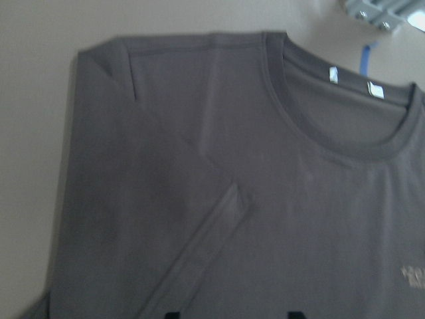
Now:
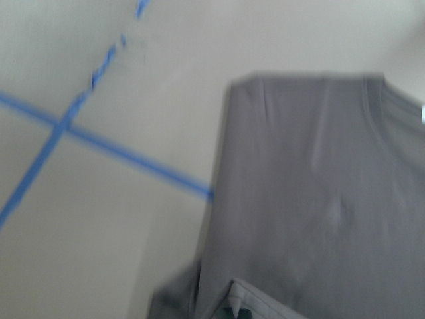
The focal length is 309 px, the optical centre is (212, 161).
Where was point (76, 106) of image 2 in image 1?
out of view
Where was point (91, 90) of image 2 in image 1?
out of view
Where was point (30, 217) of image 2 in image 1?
out of view
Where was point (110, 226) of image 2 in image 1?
out of view
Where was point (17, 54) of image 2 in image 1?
out of view
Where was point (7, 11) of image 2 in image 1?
out of view
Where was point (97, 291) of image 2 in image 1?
out of view
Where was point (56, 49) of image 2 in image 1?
out of view
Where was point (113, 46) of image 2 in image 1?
out of view
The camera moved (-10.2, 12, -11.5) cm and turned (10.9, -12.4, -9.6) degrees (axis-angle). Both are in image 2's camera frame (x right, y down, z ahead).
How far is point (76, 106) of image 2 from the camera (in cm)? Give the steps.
In image 1: out of view, so can't triangulate
Depth ≈ 30.0 cm
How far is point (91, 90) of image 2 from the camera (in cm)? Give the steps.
In image 1: out of view, so can't triangulate
Depth ≈ 30.9 cm
